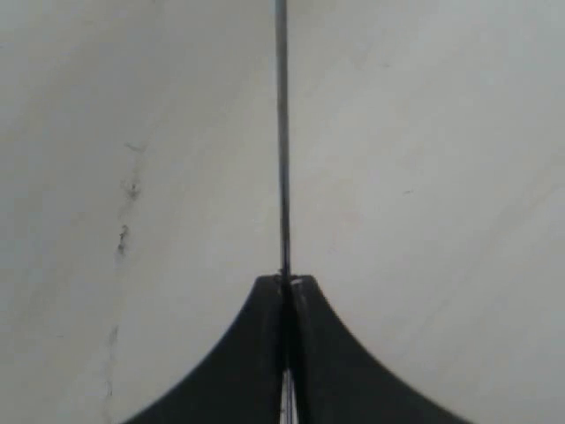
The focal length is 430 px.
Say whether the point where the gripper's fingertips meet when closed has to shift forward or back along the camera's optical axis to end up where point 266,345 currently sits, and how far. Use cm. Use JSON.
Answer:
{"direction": "back", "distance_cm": 3.8}

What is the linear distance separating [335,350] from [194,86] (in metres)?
0.168

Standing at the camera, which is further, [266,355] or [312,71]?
[312,71]

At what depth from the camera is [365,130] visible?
0.737 feet

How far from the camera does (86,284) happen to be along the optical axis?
0.225 metres

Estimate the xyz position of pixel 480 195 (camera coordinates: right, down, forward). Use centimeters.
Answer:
(10.6, 0.2, 23.2)

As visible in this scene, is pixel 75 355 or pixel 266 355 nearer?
pixel 266 355

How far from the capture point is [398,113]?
0.225 m

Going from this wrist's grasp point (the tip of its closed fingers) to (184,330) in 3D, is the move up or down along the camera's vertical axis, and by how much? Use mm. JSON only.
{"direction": "down", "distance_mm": 41}

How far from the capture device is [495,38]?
0.733 feet

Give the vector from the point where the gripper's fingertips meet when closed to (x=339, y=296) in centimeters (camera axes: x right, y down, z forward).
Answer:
(3.0, 2.4, 11.4)

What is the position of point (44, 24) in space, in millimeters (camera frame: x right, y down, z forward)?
(-113, -80, 210)

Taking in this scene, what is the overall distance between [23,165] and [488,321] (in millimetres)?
256

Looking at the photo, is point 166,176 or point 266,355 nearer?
point 266,355

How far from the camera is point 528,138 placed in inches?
9.07

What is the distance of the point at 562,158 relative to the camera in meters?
0.233

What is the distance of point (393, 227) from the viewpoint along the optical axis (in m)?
0.231

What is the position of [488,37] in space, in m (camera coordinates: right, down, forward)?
(0.105, -0.079, 0.223)

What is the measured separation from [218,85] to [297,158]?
0.054 meters

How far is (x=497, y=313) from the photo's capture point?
24.0cm

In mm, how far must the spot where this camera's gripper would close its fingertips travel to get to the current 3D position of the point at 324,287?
117

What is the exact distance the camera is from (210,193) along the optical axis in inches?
8.80

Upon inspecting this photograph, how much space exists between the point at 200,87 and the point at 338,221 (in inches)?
3.86

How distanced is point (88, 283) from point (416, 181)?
0.584ft

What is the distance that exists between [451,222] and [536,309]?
70mm
